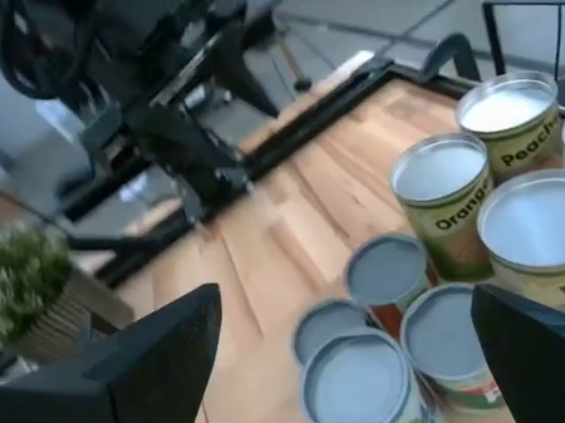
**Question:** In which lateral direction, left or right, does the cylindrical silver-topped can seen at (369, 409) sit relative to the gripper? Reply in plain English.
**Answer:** To grasp the cylindrical silver-topped can seen at (369, 409), the jaws have to slide right.

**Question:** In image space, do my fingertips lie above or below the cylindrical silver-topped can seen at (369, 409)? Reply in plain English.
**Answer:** The fingertips appear above the cylindrical silver-topped can seen at (369, 409) in the image.

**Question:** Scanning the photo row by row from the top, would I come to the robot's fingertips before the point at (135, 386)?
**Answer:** Yes.

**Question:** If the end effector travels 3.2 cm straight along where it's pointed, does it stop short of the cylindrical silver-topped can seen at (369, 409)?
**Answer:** Yes

